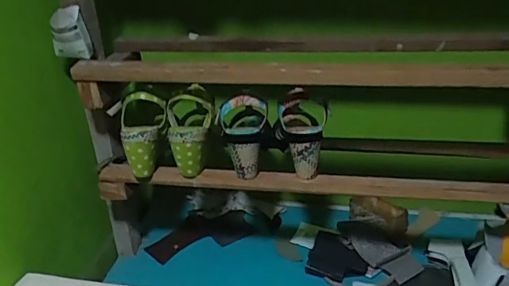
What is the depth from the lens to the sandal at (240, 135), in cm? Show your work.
Opposite edges: (251, 94), (237, 176)
Physical size across the view ≈ 13.9 cm
Apparent size = √((251 - 237)² + (176 - 94)²) = 83 px
Focal length ≈ 460 px
Distance from the camera = focal length × physical size / apparent size = 460 × 13.9 / 83 = 77.0 cm
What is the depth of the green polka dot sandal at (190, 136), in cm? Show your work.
Opposite edges: (192, 83), (192, 178)
Physical size across the view ≈ 15.9 cm
Apparent size = 178 - 83 = 95 px
Distance from the camera = focal length × physical size / apparent size = 460 × 15.9 / 95 = 77.0 cm
